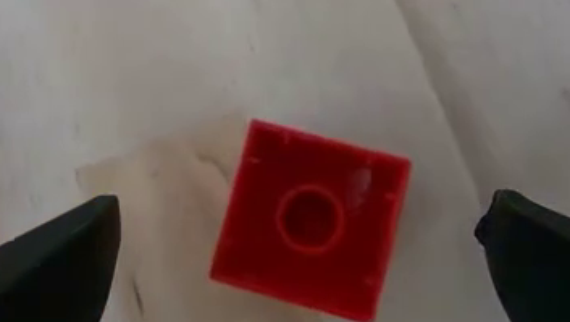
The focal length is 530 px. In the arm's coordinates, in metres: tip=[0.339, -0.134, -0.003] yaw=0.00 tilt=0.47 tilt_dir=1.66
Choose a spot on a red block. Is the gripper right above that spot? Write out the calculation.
Red block: pixel (307, 217)
Where the gripper would land: (300, 214)
Gap right in the image: about 0.001 m
Gap up in the image: about -0.001 m
Image right, in the arm's axes = (cos(yaw), sin(yaw)) = (cos(0.00), sin(0.00)) = (1.000, 0.000)
Image up, in the arm's axes = (-sin(yaw), cos(yaw)) = (0.000, 1.000)
Move = gap right * image right + gap up * image up = 0.001 * (1.000, 0.000) + (-0.001) * (0.000, 1.000) = (0.001, -0.001) m
Target = tip + move = (0.339, -0.134) + (0.001, -0.001) = (0.340, -0.135) m
Distance to move = sqrt(0.001^2 + (-0.001)^2) = 0.001 m
Lined up (within 0.02 m)? 0.001 < 0.02, so yes
